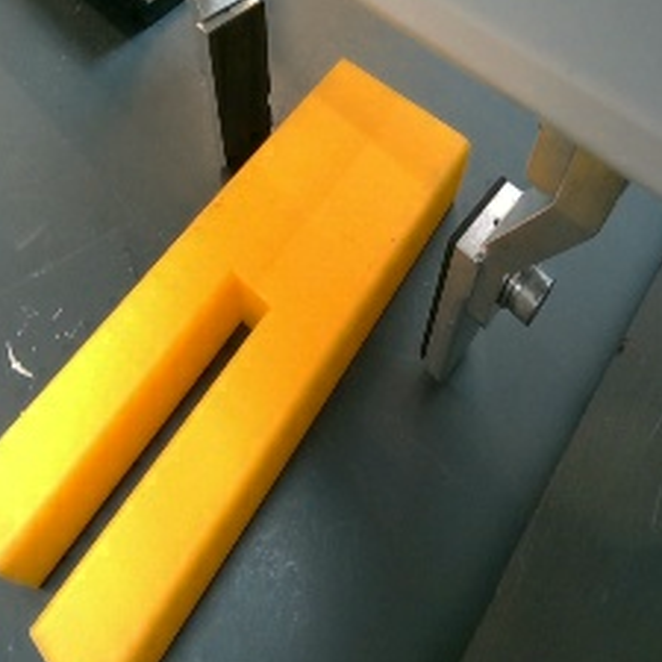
**Question:** What's the distance from my viewpoint to the surface at (395, 119)?
**Answer:** I'd say 15.0 centimetres.

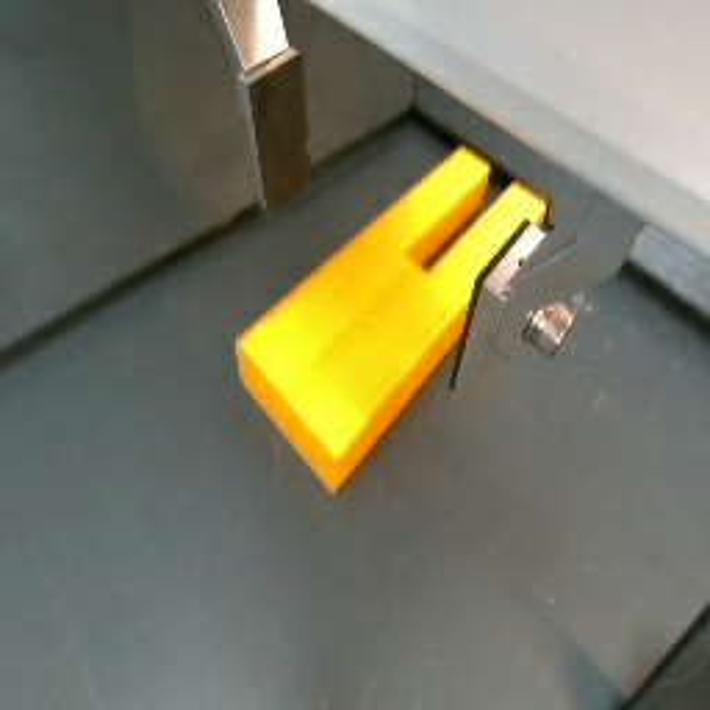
**Question:** What's the distance from my viewpoint to the surface at (528, 520)?
**Answer:** I'd say 15.4 centimetres.

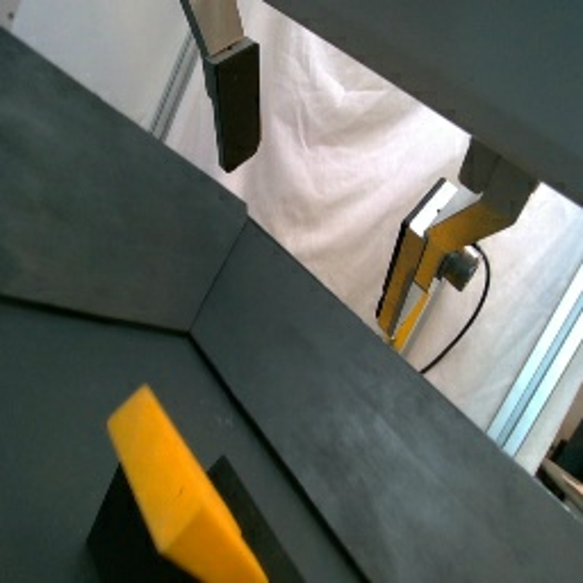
**Question:** What's the distance from my viewpoint to the surface at (354, 126)?
**Answer:** I'd say 65.1 centimetres.

